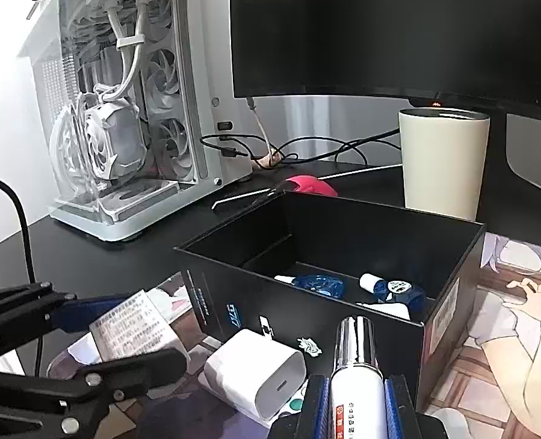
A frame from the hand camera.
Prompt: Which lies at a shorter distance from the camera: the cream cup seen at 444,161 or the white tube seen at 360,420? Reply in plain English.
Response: The white tube is closest.

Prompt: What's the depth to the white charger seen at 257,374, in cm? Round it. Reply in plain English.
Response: The white charger seen at 257,374 sits about 18 centimeters away.

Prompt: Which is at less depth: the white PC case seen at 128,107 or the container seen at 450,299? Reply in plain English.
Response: Pretty sure it's the container.

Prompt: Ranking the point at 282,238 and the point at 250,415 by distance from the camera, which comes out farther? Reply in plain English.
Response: I'd go with the point at 282,238.

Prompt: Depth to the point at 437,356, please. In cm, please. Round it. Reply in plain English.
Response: I'd estimate 17 centimeters.

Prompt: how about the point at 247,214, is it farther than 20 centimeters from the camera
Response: yes

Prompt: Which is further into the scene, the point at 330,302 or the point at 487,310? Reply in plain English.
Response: The farther one is the point at 487,310.

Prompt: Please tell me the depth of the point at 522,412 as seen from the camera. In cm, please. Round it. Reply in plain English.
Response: About 15 centimeters.

